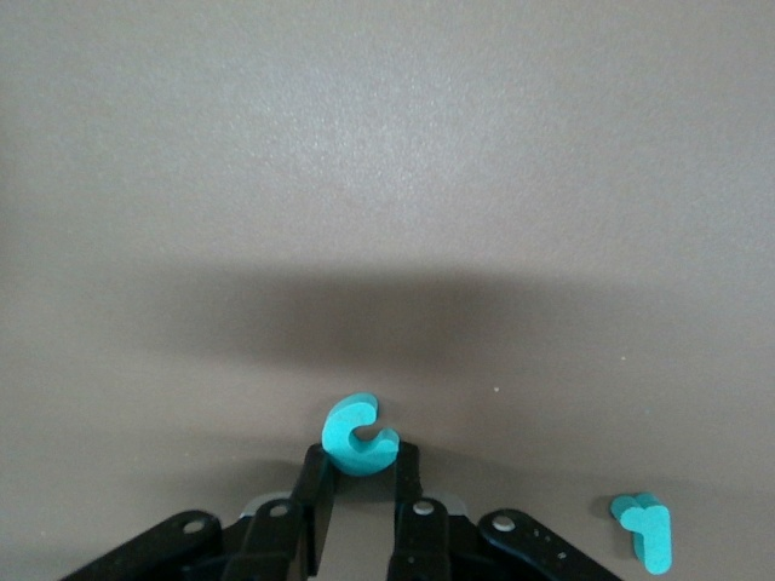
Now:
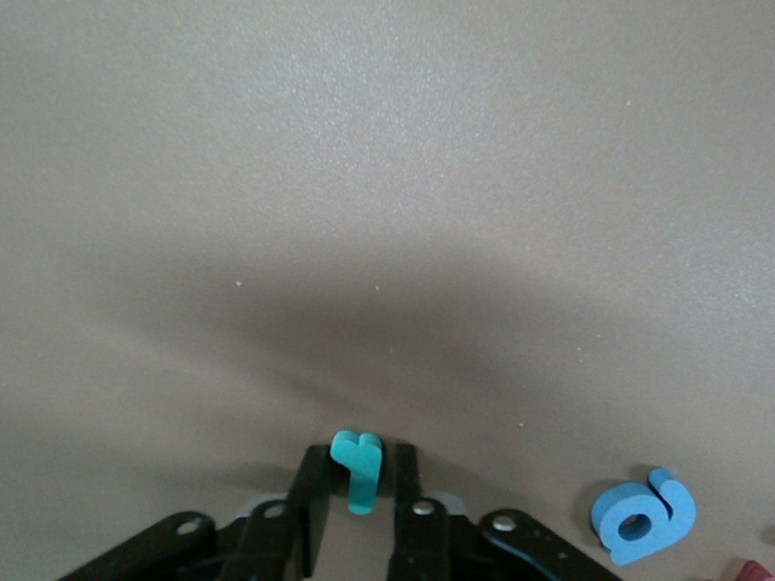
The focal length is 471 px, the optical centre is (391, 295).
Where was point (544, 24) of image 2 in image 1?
[732, 76]
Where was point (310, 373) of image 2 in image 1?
[578, 452]
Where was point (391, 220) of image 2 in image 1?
[626, 294]
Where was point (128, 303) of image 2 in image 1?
[399, 433]
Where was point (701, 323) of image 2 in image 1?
out of view
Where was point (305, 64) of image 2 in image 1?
[519, 177]
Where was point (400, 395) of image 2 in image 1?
[666, 450]
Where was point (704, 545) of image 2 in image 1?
out of view
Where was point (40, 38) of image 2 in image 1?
[281, 223]
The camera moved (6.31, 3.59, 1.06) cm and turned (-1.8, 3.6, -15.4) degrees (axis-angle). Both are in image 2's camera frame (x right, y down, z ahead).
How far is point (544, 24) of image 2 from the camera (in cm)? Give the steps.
Same point in image 1: (732, 76)
Lens distortion: small
Without the rotation = (732, 76) rotated by (1.8, -3.6, 15.4) degrees = (738, 160)
Shift in x = 738 − 544 = 194 px
Pixels from centre = 738 − 391 = 347 px
Depth = (focal length × move right − pixels from centre × move ahead) ÷ shift = (471 × 6.31 − 347 × 1.06) ÷ 194 = (2972.01 − 367.82) ÷ 194 = 2604.19 ÷ 194 = 13.4 cm
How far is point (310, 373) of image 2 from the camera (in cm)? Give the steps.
Same point in image 1: (578, 452)
Lens distortion: small
Without the rotation = (578, 452) rotated by (1.8, -3.6, 15.4) degrees = (498, 472)
Shift in x = 498 − 310 = 188 px
Pixels from centre = 498 − 391 = 107 px
Depth = (focal length × move right − pixels from centre × move ahead) ÷ shift = (471 × 6.31 − 107 × 1.06) ÷ 188 = (2972.01 − 113.42) ÷ 188 = 2858.59 ÷ 188 = 15.2 cm
